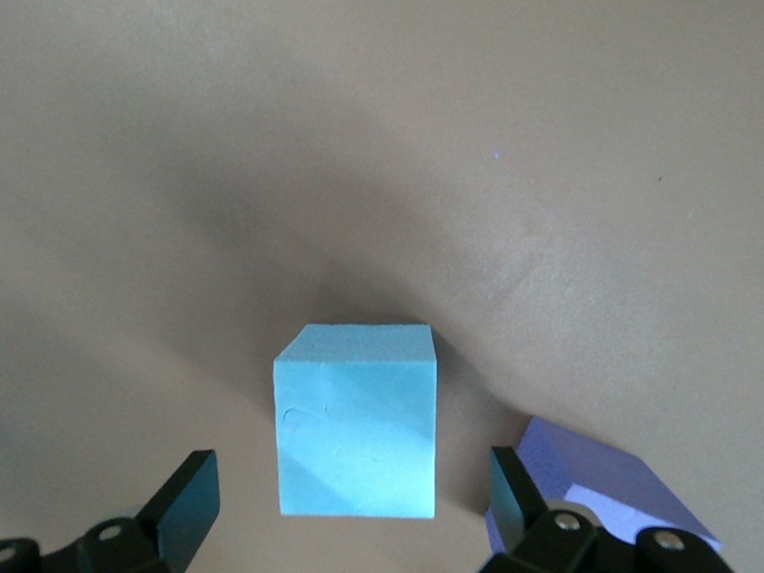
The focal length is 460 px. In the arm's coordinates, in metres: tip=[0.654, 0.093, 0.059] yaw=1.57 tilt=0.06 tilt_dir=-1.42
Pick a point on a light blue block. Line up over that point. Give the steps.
Light blue block: pixel (357, 418)
Spot straight below the gripper: (357, 446)
Offset right in the picture ≈ 0.001 m
Offset up in the picture ≈ 0.011 m
Picture right, in the arm's axes = (cos(yaw), sin(yaw)) = (cos(1.57), sin(1.57)) = (0.001, 1.000)
Picture up, in the arm's axes = (-sin(yaw), cos(yaw)) = (-1.000, 0.001)
Move = offset right · picture right + offset up · picture up = 0.001 · (0.001, 1.000) + 0.011 · (-1.000, 0.001) = (-0.011, 0.001) m
New position = tip + move = (0.654, 0.093) + (-0.011, 0.001) = (0.643, 0.094) m
Length of the move = √((-0.011)² + 0.001²) = 0.011 m
Lined up before moving (within 0.02 m)? 0.011 < 0.02, so yes
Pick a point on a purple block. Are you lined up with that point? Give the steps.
Purple block: pixel (609, 490)
Spot straight below the gripper: (357, 446)
Offset right in the picture ≈ 0.097 m
Offset up in the picture ≈ -0.021 m
Picture right, in the arm's axes = (cos(yaw), sin(yaw)) = (cos(1.57), sin(1.57)) = (0.001, 1.000)
Picture up, in the arm's axes = (-sin(yaw), cos(yaw)) = (-1.000, 0.001)
Move = offset right · picture right + offset up · picture up = 0.097 · (0.001, 1.000) + (-0.021) · (-1.000, 0.001) = (0.021, 0.097) m
New position = tip + move = (0.654, 0.093) + (0.021, 0.097) = (0.675, 0.190) m
Length of the move = √(0.021² + 0.097²) = 0.099 m
Lined up (within 0.02 m)? 0.099 ≥ 0.02, so no
